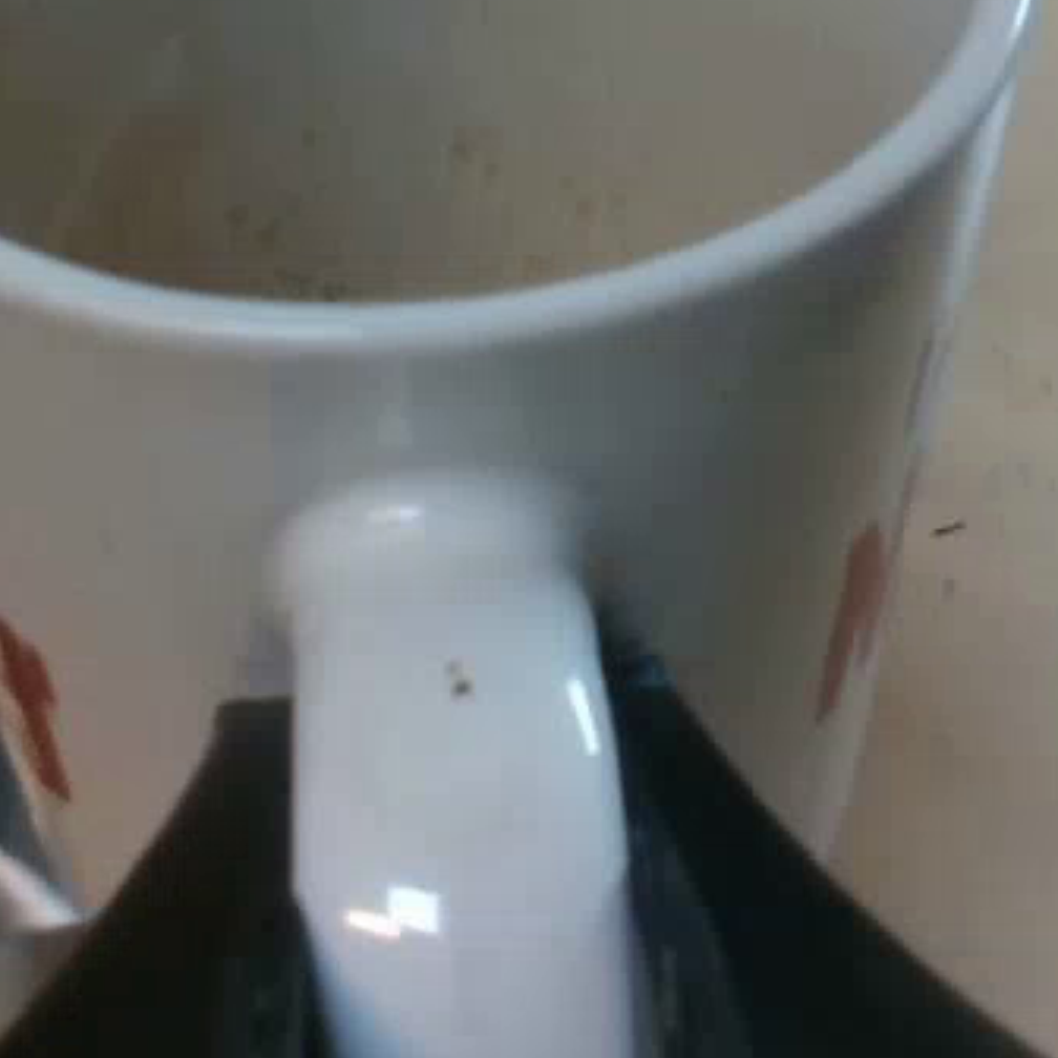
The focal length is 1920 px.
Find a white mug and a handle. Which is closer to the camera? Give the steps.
White mug: at (382, 83), depth ~ 17.4 cm
Handle: at (458, 807), depth ~ 9.0 cm
Comparison: 9.0 < 17.4
Closer: handle
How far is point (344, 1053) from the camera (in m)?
0.084
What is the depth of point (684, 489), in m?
0.116
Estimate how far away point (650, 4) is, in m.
0.163
